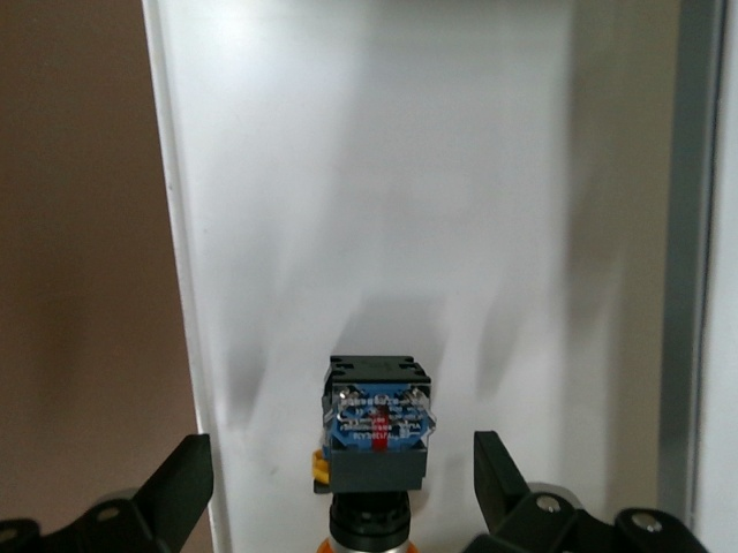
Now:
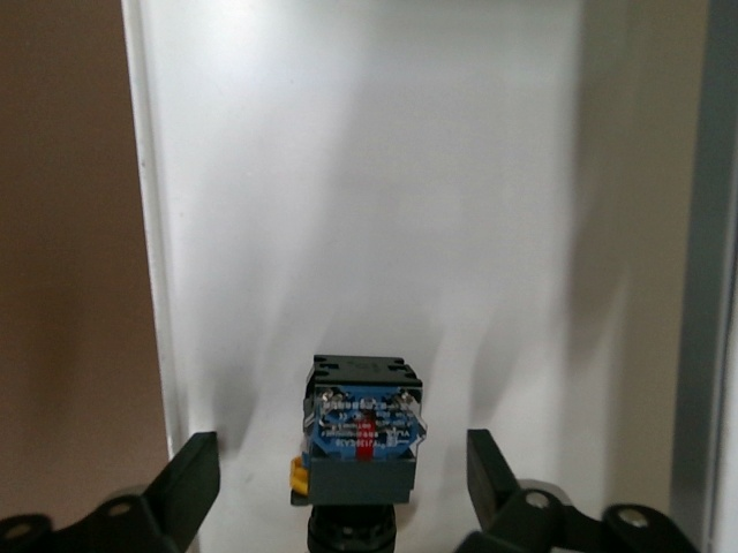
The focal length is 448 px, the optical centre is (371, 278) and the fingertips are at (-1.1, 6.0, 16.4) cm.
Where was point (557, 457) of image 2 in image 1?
[560, 429]
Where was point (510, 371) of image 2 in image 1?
[513, 352]
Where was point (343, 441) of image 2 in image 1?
[360, 434]
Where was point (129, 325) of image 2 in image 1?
[146, 328]
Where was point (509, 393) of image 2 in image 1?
[512, 373]
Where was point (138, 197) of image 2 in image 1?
[166, 217]
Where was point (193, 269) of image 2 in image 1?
[216, 277]
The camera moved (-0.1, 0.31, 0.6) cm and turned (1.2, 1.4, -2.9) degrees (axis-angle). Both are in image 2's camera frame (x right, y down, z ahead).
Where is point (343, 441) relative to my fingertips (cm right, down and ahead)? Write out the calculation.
Same point in image 1: (360, 434)
Lens distortion: small
With the camera's turn undone = (360, 434) rotated by (-1.2, -1.4, 2.9) degrees = (341, 444)
Disparity in y = 444 - 441 = 3 px, too small to triangulate
Depth ≈ 13.1 cm
Right of the camera = (x - centre x) * depth / focal length = (343 - 371) * 13.1 / 448 = -0.8 cm
Down from the camera = (y - centre y) * depth / focal length = (441 - 278) * 13.1 / 448 = 4.8 cm
Offset = (right, down, depth) - fingertips = (-0.8, 4.8, 13.1) - (-1.1, 6.0, 16.4) = (0.3, -1.2, -3.3) cm
Would the fingertips close on that exact spot? maybe
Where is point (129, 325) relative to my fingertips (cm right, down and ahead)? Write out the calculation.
Same point in image 1: (146, 328)
Lens distortion: small
With the camera's turn undone = (146, 328) rotated by (-1.2, -1.4, 2.9) degrees = (129, 326)
Disparity in y = 326 - 325 = 1 px, too small to triangulate
Depth ≈ 35.0 cm
Right of the camera ≈ -19.1 cm
Down from the camera ≈ 3.7 cm
Offset = (right, down, depth) - fingertips = (-19.1, 3.7, 35.0) - (-1.1, 6.0, 16.4) = (-18.0, -2.3, 18.6) cm
Would the fingertips close on that exact spot? no
